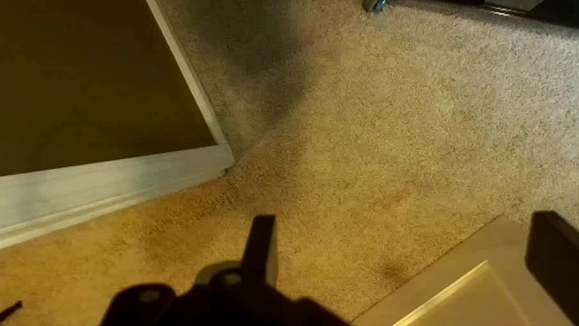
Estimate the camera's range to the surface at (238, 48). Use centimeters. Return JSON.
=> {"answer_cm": 134}
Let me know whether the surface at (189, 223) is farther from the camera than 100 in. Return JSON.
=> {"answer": false}
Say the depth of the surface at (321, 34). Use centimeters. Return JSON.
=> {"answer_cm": 129}
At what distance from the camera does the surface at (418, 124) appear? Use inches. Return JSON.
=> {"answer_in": 49}
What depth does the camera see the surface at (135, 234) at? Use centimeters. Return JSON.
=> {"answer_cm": 148}
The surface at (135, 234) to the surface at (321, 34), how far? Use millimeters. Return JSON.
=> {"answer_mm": 826}
